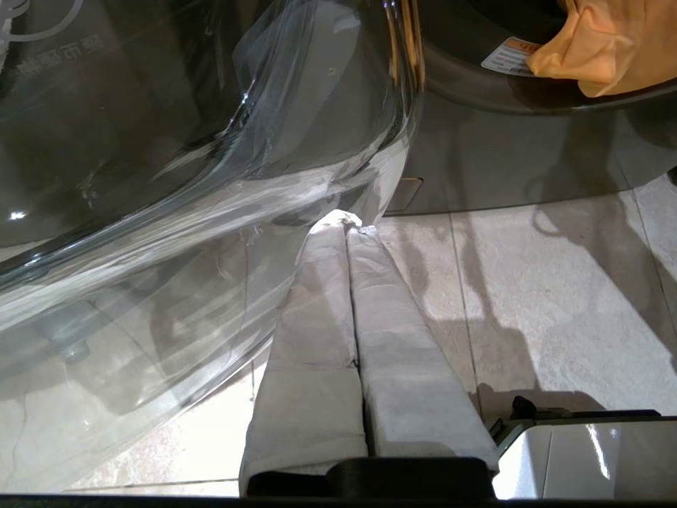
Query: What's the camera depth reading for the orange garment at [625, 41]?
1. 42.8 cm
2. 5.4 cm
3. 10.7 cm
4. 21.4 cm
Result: 1. 42.8 cm
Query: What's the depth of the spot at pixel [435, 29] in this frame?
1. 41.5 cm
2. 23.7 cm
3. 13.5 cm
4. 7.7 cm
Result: 1. 41.5 cm
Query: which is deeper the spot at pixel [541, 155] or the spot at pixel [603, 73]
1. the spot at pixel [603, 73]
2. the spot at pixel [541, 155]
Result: 2. the spot at pixel [541, 155]
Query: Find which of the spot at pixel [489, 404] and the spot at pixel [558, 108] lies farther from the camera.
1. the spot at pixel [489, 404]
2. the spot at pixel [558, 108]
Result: 1. the spot at pixel [489, 404]
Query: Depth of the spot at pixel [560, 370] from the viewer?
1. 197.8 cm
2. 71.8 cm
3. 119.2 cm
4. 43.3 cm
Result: 2. 71.8 cm
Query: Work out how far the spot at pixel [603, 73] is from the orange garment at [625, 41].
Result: 2.9 cm
